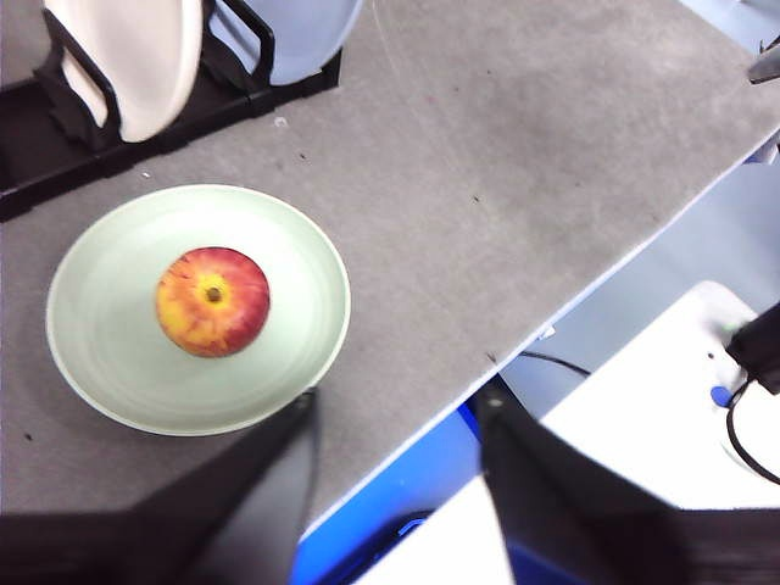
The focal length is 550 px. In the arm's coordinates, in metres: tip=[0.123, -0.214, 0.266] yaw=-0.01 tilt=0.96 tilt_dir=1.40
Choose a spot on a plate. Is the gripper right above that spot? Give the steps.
Plate: pixel (112, 350)
Where the gripper would land: (311, 562)
Error right in the image: about -0.145 m
Error up in the image: about 0.127 m
Image right, in the arm's axes = (cos(yaw), sin(yaw)) = (cos(-0.01), sin(-0.01)) = (1.000, -0.010)
Image up, in the arm's axes = (-sin(yaw), cos(yaw)) = (0.010, 1.000)
Move = error right * image right + error up * image up = -0.145 * (1.000, -0.010) + 0.127 * (0.010, 1.000) = (-0.144, 0.128) m
Target = tip + move = (0.123, -0.214) + (-0.144, 0.128) = (-0.021, -0.086) m
Length of the move = sqrt((-0.144)^2 + 0.128^2) = 0.193 m
Lined up (within 0.02 m)? 0.193 >= 0.02, so no
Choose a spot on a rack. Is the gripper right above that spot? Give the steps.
Rack: pixel (55, 151)
Where the gripper would land: (311, 562)
Error right in the image: about -0.227 m
Error up in the image: about 0.289 m
Image right, in the arm's axes = (cos(yaw), sin(yaw)) = (cos(-0.01), sin(-0.01)) = (1.000, -0.010)
Image up, in the arm's axes = (-sin(yaw), cos(yaw)) = (0.010, 1.000)
Move = error right * image right + error up * image up = -0.227 * (1.000, -0.010) + 0.289 * (0.010, 1.000) = (-0.224, 0.291) m
Target = tip + move = (0.123, -0.214) + (-0.224, 0.291) = (-0.101, 0.077) m
Length of the move = sqrt((-0.224)^2 + 0.291^2) = 0.367 m
Lined up (within 0.02 m)? 0.367 >= 0.02, so no
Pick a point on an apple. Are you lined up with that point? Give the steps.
Apple: pixel (212, 299)
Where the gripper would land: (311, 562)
Error right in the image: about -0.077 m
Error up in the image: about 0.135 m
Image right, in the arm's axes = (cos(yaw), sin(yaw)) = (cos(-0.01), sin(-0.01)) = (1.000, -0.010)
Image up, in the arm's axes = (-sin(yaw), cos(yaw)) = (0.010, 1.000)
Move = error right * image right + error up * image up = -0.077 * (1.000, -0.010) + 0.135 * (0.010, 1.000) = (-0.076, 0.136) m
Target = tip + move = (0.123, -0.214) + (-0.076, 0.136) = (0.047, -0.078) m
Length of the move = sqrt((-0.076)^2 + 0.136^2) = 0.156 m
Lined up (within 0.02 m)? 0.156 >= 0.02, so no
